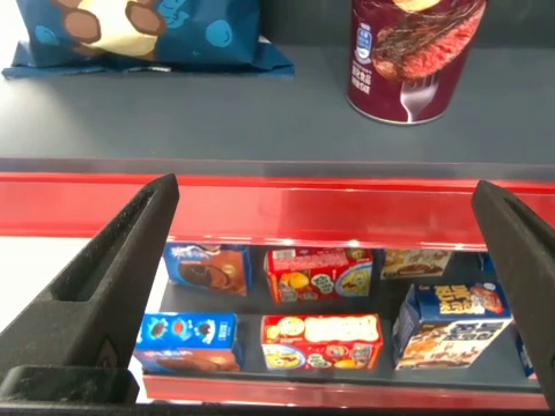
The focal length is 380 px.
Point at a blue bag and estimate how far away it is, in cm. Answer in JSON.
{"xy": [93, 35], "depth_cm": 23.7}
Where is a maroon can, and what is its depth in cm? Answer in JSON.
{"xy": [414, 34], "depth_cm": 19.1}
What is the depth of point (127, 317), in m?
0.090
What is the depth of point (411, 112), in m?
0.224
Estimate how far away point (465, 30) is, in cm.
19.1
